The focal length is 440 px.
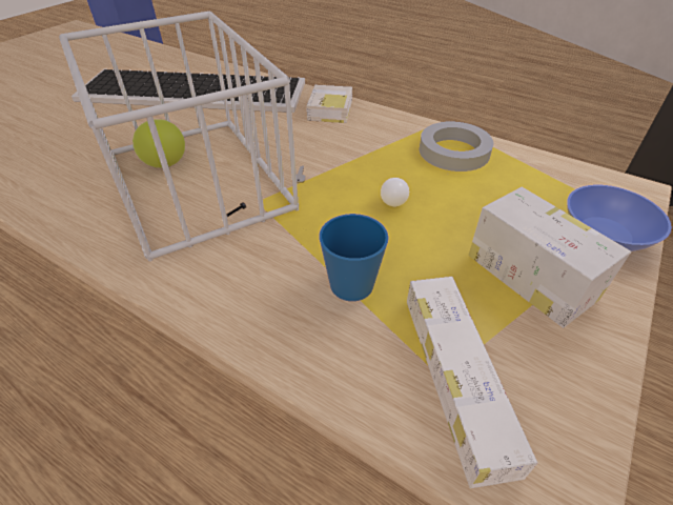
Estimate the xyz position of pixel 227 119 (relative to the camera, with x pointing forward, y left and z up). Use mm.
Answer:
(775, 192, 235)

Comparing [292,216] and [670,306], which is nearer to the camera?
[292,216]

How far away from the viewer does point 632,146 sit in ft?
7.56

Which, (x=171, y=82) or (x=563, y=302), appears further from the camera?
(x=171, y=82)

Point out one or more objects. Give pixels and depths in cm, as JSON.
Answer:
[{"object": "ball", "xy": [394, 192], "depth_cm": 59.4}, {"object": "box", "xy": [468, 386], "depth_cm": 38.3}, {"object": "cup", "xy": [353, 244], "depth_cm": 51.0}, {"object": "bowl", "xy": [619, 216], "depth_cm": 59.3}]

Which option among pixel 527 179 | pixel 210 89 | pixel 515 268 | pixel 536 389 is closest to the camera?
pixel 536 389

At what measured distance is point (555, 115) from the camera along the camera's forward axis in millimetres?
2552

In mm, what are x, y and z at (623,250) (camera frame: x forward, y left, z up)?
(447, -292, 2)

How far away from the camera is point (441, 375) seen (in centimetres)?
40.1

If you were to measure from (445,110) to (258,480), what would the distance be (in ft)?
7.22

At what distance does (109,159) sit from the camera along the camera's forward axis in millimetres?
443

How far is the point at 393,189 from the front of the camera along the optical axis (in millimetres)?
594

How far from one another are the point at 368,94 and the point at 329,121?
2.10 meters

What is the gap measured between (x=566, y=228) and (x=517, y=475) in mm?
257

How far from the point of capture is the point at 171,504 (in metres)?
1.09

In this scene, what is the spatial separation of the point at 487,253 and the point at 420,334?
0.461 feet

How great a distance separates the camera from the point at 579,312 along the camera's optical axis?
47.6cm

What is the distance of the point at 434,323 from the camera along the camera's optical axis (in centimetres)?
43.2
